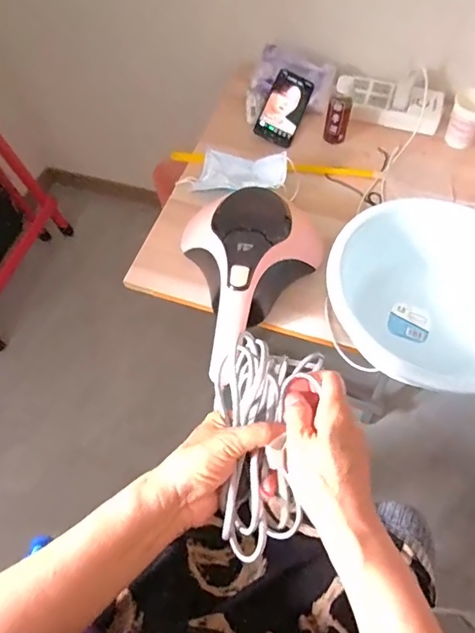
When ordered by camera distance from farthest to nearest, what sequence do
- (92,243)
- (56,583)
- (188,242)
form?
(92,243) → (188,242) → (56,583)

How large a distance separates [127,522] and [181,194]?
0.614m

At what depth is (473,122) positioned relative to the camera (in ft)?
2.696

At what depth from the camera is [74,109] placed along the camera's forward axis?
1.383 m

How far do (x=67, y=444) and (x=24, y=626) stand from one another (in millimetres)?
941

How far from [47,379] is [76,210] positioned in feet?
1.822

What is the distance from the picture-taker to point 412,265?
0.668 metres

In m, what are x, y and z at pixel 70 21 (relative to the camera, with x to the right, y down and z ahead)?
(-0.432, -0.764, 1.188)

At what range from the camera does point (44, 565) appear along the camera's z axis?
1.058 ft

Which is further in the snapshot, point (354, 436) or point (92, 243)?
point (92, 243)

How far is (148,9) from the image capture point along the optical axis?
3.911 feet

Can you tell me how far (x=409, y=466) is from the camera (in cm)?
115.5

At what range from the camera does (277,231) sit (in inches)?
24.64

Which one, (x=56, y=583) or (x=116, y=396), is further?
(x=116, y=396)

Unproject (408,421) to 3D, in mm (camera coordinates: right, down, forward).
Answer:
(439, 268, 1175)

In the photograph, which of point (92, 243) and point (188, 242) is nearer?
point (188, 242)

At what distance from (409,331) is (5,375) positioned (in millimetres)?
1041

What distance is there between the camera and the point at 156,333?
1.284 m

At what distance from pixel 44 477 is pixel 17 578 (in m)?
0.927

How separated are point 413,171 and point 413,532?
23.67 inches

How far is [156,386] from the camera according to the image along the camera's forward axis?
1235 mm

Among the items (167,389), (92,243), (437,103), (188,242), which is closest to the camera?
(188,242)

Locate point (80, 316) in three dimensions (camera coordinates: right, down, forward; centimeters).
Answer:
(-45.3, 0.1, 132.3)
